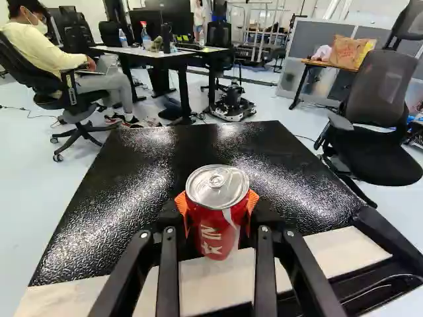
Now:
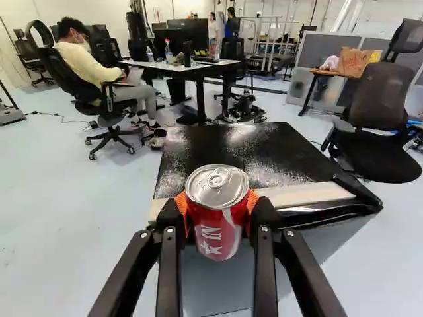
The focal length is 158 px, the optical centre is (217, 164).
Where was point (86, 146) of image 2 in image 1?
[52, 145]
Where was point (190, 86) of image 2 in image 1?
[173, 76]
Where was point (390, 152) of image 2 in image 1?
[390, 152]
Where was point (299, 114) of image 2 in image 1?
[289, 108]
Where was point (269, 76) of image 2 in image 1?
[258, 67]
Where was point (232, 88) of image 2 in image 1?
[220, 79]
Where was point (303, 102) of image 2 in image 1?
[293, 94]
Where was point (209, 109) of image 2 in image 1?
[195, 102]
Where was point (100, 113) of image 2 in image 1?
[64, 106]
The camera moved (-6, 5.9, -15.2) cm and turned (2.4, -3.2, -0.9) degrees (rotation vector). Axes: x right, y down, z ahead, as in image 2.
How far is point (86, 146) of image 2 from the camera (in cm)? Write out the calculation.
In image 1: (52, 145)
Lens distortion: too large to triangulate
Estimated depth ≈ 193.2 cm
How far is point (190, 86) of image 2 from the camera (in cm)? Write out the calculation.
In image 1: (173, 76)
Lens distortion: small
Corrected for the turn = (173, 76) rotated by (-2.4, 3.2, 0.9) degrees = (185, 85)
Disparity in x = 185 − 190 = -5 px, too small to triangulate
Estimated depth ≈ 428.0 cm
